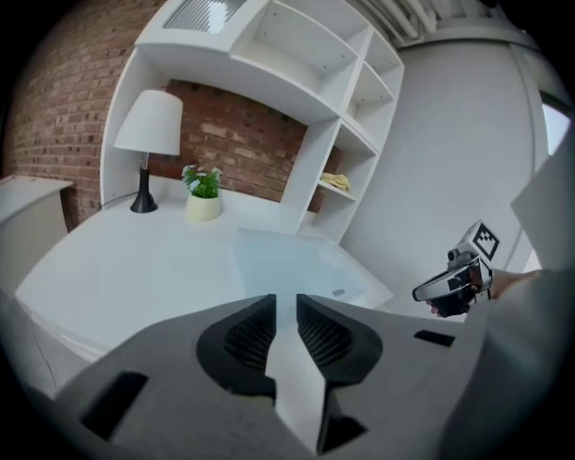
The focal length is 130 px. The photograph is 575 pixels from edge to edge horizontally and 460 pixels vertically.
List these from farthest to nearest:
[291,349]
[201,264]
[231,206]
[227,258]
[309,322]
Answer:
1. [231,206]
2. [227,258]
3. [201,264]
4. [291,349]
5. [309,322]

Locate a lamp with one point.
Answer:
(148, 136)

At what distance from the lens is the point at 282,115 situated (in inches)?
22.05

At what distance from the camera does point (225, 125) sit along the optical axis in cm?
49.4

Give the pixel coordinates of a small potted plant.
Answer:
[202,193]

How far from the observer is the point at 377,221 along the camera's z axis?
81.1cm

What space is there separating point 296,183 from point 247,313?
578 mm

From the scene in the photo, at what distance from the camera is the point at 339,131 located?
18.61 inches

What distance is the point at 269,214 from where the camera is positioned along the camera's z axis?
0.703 metres

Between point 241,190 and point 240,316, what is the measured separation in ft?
2.251

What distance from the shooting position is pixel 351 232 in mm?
983

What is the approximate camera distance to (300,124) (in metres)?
0.613

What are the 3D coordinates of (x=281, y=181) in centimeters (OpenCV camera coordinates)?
(-3.2, -26.5, 73.7)

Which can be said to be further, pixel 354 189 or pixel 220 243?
pixel 354 189

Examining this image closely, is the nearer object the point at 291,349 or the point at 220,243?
the point at 291,349

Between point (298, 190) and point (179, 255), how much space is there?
1.562 ft

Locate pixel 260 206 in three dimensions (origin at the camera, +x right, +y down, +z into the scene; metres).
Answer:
(-0.132, -0.115, 0.666)

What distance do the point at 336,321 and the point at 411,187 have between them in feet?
3.142

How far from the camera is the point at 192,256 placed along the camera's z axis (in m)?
0.271
